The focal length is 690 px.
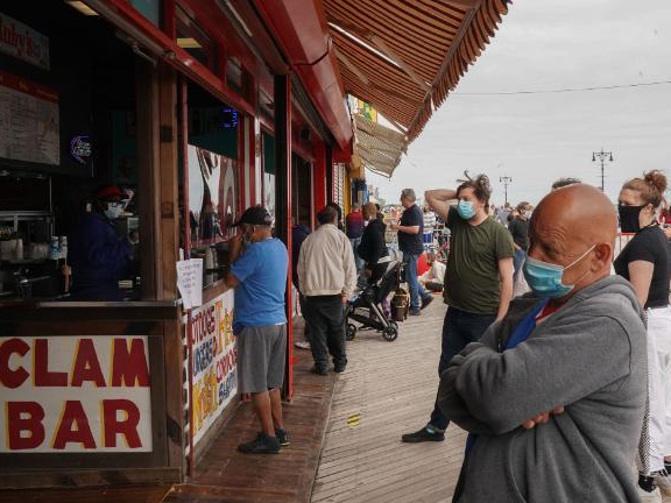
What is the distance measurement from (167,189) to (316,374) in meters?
3.47

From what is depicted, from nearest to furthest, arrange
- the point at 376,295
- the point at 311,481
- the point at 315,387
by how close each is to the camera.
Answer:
the point at 311,481 → the point at 315,387 → the point at 376,295

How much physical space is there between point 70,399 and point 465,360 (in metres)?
3.04

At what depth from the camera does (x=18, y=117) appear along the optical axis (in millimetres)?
5847

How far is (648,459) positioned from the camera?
3833 mm

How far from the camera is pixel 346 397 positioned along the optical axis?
625 centimetres

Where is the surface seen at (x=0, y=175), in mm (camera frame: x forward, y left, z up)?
(7093, 3339, 763)

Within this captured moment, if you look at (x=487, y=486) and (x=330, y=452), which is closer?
(x=487, y=486)

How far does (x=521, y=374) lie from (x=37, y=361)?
3294 millimetres

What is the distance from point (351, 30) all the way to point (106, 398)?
12.9ft

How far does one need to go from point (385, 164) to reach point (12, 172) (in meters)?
16.2

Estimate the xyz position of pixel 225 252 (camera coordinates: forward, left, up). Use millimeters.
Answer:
(5793, 913, -5)

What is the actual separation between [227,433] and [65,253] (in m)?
3.66

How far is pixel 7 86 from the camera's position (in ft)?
18.1

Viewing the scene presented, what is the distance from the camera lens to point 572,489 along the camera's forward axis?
1.54 metres

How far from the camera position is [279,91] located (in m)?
5.88

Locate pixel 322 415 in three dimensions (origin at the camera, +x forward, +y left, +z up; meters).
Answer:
(5.64, 0.11, -1.34)

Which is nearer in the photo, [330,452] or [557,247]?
[557,247]

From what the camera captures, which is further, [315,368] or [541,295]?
[315,368]

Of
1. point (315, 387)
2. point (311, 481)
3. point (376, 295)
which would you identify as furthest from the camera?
point (376, 295)

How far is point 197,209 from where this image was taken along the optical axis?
194 inches

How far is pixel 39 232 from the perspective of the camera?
7.58 meters

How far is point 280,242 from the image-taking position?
4672 mm
